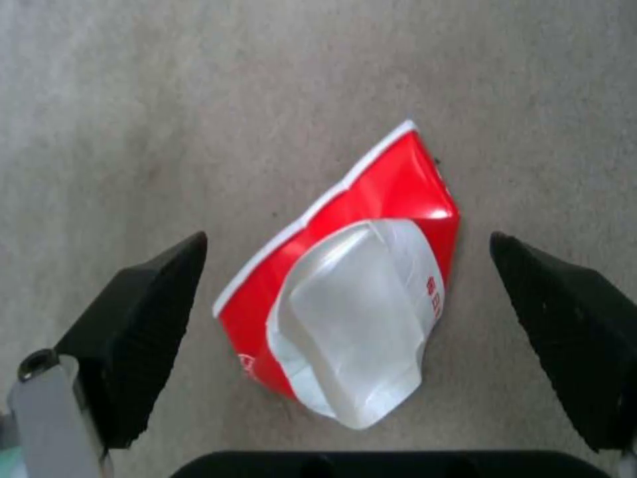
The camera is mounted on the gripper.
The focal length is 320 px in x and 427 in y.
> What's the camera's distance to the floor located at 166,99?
273 mm
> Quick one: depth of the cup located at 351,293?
160 mm
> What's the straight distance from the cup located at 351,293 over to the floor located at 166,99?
213 mm
